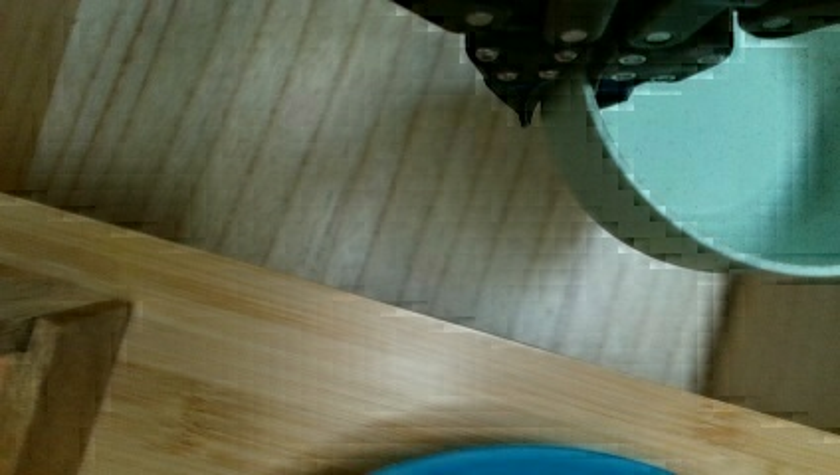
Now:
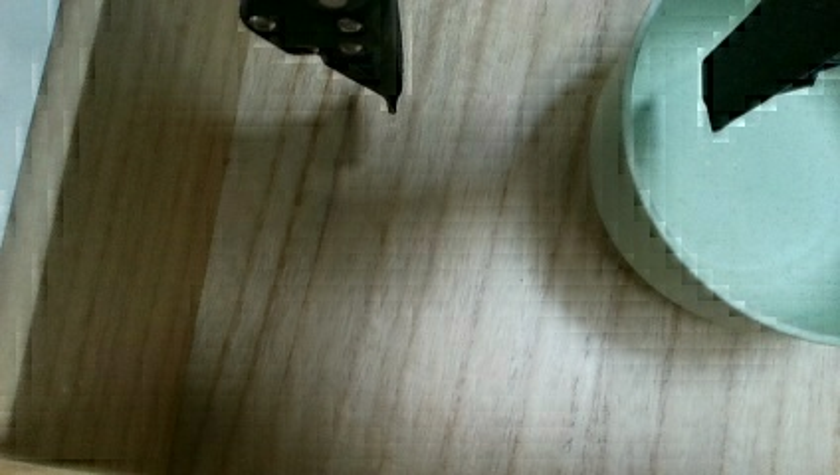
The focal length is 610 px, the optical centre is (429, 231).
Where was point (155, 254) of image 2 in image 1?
[6, 75]
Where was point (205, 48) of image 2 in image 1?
out of view
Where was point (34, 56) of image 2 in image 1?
out of view
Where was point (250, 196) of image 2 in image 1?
[91, 51]
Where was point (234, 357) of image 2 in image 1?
[66, 166]
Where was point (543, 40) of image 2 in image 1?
out of view
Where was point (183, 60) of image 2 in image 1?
out of view
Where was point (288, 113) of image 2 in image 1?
out of view
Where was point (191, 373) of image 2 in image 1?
[32, 172]
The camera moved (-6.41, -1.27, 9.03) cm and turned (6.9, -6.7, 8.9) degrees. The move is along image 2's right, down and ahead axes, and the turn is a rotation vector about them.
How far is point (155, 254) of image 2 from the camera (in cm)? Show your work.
Same point in image 1: (6, 75)
Lens distortion: small
Without the rotation = (6, 75) rotated by (-6.9, 6.7, -8.9) degrees = (98, 215)
Parallax in x = 98 - 155 = -57 px
Pixels from centre = 98 - 429 = -331 px
Depth = (focal length * move right - pixels from centre * move ahead) / parallax = (610 * (-6.41) - (-331) * 9.03) / (-57) = (-3910.1 - (-2988.93)) / (-57) = -921.17 / (-57) = 16.2 cm
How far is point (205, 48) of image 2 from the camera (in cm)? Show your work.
Same point in image 1: out of view, so can't triangulate
Depth: about 17.1 cm
